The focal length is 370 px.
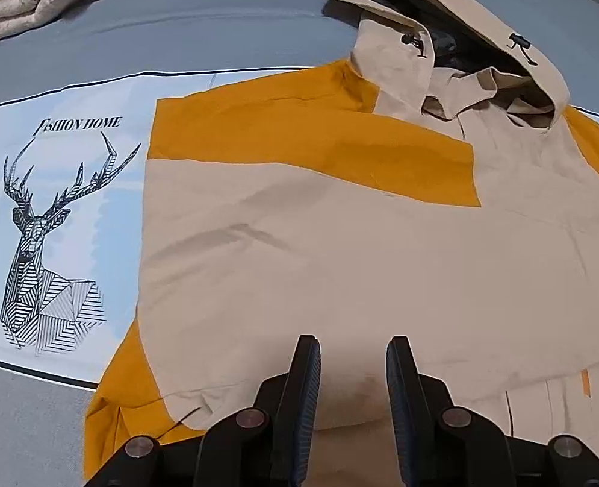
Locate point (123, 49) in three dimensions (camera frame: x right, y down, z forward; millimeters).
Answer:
(-227, -236, 377)

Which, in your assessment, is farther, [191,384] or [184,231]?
[184,231]

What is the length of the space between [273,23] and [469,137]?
0.879 ft

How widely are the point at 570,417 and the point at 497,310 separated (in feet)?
0.344

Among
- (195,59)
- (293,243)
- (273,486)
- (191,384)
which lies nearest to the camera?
(273,486)

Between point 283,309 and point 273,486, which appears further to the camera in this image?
point 283,309

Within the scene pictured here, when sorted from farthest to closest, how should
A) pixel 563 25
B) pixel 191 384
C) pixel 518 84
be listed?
pixel 563 25, pixel 518 84, pixel 191 384

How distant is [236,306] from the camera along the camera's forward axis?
0.220m

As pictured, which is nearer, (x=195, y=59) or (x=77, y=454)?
(x=77, y=454)

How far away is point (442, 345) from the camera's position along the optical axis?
0.724 ft

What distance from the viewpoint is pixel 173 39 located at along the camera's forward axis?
379mm

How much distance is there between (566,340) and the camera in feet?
0.717

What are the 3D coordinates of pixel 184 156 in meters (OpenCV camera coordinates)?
(-0.093, -0.069, 0.281)

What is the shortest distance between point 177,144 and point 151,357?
16.9 cm

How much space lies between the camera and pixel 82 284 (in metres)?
0.256

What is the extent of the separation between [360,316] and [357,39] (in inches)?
9.57

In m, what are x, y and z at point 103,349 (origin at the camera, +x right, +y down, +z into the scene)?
(-0.146, 0.075, 0.236)

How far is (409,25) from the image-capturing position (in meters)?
0.327

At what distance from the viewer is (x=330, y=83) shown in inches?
12.91

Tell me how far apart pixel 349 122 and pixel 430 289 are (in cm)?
14.1

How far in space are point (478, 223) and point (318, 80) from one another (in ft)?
0.651

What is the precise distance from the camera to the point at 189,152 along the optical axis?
0.925 ft

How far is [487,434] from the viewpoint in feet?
0.214
